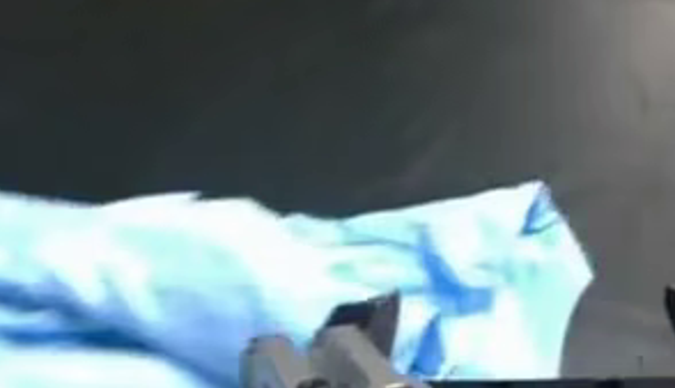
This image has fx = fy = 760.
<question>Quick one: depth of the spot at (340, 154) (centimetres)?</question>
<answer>The spot at (340, 154) sits about 40.4 centimetres away.</answer>
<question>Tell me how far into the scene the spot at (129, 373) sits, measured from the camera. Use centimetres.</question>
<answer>29.6 centimetres from the camera.</answer>
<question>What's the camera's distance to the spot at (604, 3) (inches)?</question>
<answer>20.5 inches or so.</answer>
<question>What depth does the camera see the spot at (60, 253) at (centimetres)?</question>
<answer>That's 30.2 centimetres.</answer>
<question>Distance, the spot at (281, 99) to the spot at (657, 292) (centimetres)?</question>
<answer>About 23.4 centimetres apart.</answer>
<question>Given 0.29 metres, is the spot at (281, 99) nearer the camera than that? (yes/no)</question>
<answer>No</answer>
